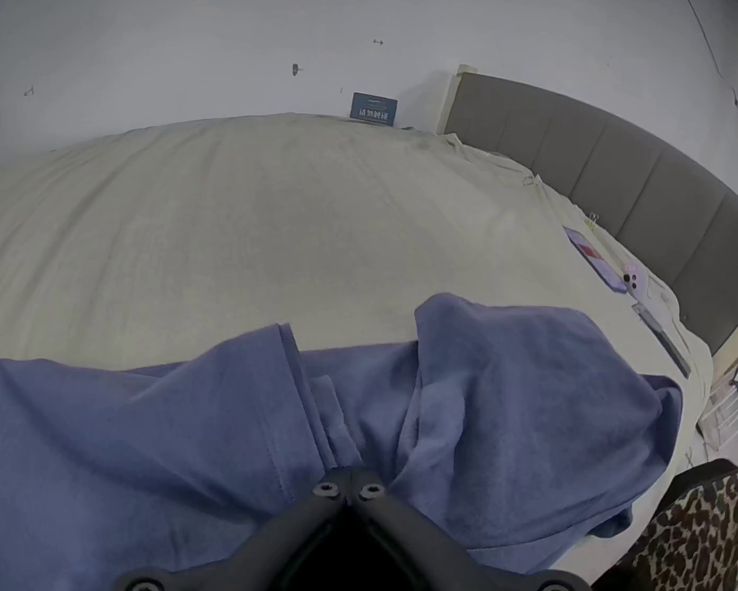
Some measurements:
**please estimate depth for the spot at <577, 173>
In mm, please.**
Looking through the camera, the spot at <577, 173> is about 586 millimeters away.

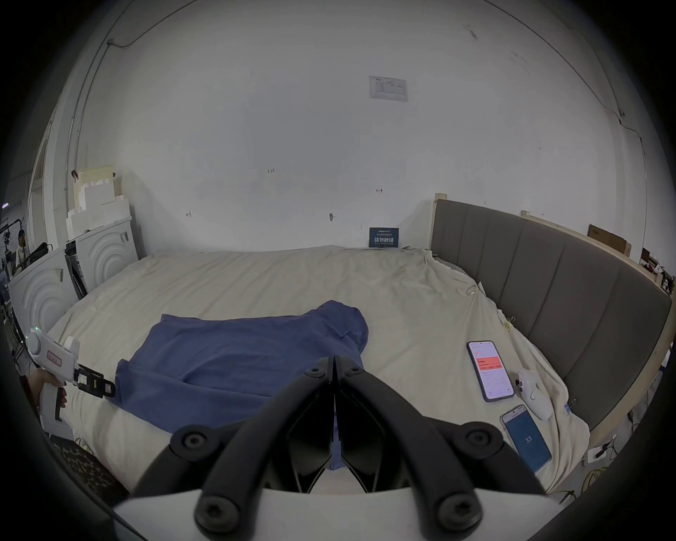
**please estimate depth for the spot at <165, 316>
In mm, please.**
Looking through the camera, the spot at <165, 316> is about 474 millimeters away.

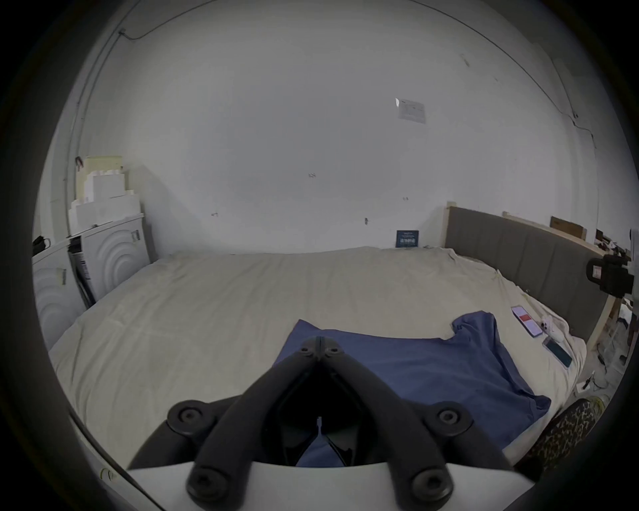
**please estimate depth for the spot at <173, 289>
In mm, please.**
Looking through the camera, the spot at <173, 289> is about 638 millimeters away.

